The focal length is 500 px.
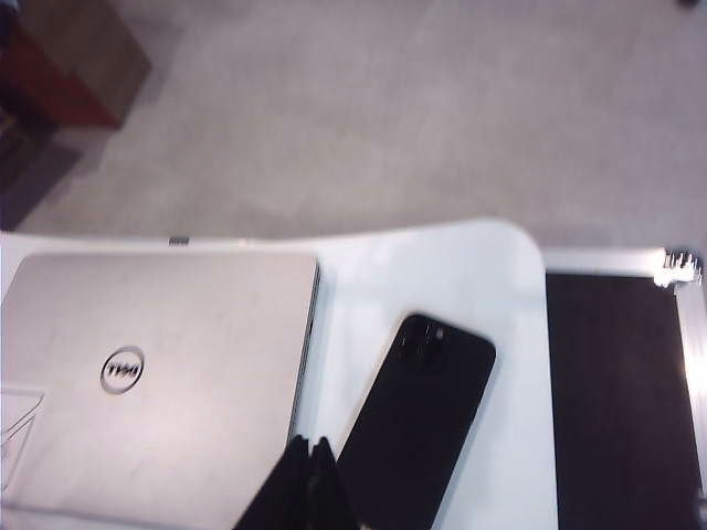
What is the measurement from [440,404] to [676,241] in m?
0.998

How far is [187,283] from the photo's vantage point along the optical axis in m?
0.473

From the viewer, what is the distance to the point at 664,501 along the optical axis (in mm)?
486

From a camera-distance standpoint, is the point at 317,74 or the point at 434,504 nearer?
the point at 434,504

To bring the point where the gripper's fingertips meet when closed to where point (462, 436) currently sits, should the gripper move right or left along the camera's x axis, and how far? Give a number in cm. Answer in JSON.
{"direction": "right", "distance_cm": 8.5}

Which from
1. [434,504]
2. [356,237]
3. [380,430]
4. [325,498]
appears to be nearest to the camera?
[325,498]

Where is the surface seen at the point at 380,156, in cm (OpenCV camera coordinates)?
(5.7, -30.0, 140.6)

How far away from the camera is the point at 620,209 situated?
119.1cm

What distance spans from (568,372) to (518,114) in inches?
39.09

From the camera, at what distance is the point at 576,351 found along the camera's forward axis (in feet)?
1.865

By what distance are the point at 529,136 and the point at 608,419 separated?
0.965m

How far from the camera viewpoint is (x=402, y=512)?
356 mm

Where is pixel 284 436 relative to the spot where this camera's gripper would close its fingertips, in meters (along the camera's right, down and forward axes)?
(-0.049, 0.096, 0.291)

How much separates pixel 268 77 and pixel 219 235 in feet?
1.950

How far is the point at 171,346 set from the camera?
0.445 meters

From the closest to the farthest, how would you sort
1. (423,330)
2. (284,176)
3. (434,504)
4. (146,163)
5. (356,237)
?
(434,504), (423,330), (356,237), (284,176), (146,163)

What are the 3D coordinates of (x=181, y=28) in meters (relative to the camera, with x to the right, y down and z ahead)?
(-0.660, -0.871, 1.868)

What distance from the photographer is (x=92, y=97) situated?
157.2 centimetres

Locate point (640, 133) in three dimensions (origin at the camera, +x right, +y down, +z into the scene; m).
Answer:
(0.705, -0.329, 1.272)

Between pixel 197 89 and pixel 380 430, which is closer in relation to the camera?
pixel 380 430

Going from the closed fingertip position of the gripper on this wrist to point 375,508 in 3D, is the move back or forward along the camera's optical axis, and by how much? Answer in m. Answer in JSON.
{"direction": "forward", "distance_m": 0.265}

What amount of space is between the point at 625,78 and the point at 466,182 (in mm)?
523

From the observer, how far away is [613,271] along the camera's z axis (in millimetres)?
604

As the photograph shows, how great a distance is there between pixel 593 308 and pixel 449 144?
2.881 ft

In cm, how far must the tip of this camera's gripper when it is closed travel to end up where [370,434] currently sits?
30.1

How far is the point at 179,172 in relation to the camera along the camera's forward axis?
1.535 metres
